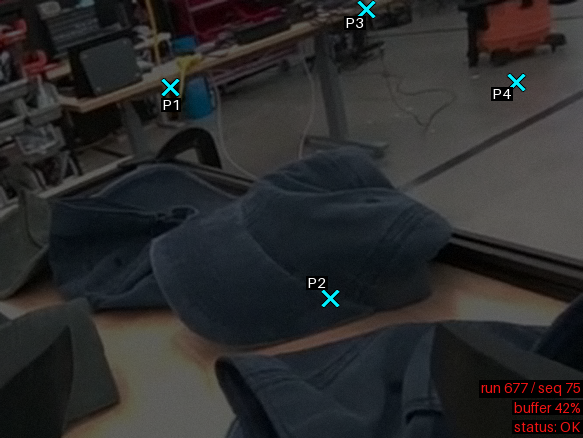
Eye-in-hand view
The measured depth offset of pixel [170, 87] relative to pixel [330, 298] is 2.26 m.
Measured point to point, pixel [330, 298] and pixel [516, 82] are 3.94 m apart.
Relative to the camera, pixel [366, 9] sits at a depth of 3.05 m.
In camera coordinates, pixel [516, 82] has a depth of 3.95 m.
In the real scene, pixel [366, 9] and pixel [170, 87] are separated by 1.12 m, point to point.
